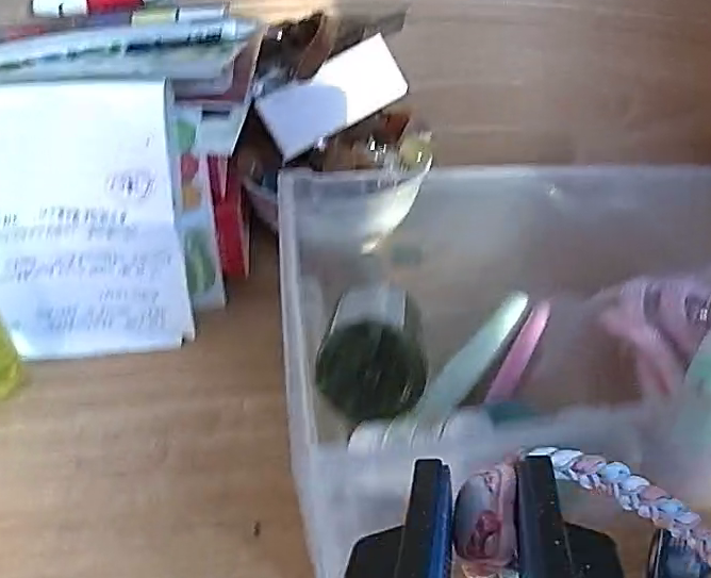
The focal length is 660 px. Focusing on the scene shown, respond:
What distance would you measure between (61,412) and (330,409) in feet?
0.44

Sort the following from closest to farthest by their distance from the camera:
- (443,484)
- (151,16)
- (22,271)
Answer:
(443,484) → (22,271) → (151,16)

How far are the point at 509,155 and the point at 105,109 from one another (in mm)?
288

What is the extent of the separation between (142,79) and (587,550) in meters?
0.22

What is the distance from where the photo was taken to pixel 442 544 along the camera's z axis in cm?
9.4

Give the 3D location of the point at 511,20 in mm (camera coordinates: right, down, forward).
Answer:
(92, -170, 380)

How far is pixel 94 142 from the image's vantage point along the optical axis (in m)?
0.24

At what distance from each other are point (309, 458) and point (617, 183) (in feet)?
0.73

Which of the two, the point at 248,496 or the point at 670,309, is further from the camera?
the point at 670,309

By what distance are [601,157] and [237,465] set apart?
33.6cm

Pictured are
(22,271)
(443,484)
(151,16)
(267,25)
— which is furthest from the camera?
(267,25)

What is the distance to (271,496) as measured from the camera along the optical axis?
24.4 cm

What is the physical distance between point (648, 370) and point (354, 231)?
153 mm

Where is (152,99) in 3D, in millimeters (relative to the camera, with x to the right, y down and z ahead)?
(-76, -69, 226)

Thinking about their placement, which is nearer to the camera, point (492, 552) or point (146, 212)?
point (492, 552)

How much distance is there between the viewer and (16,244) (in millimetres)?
269

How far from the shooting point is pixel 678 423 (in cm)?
17.8

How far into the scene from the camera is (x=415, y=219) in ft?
1.02

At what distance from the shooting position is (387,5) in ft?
1.21

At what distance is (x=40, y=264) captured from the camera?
10.99 inches

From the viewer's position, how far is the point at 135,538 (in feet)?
0.75

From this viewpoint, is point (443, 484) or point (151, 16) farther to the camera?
point (151, 16)

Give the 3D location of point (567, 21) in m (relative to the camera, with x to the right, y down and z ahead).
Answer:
(0.131, -0.175, 0.383)
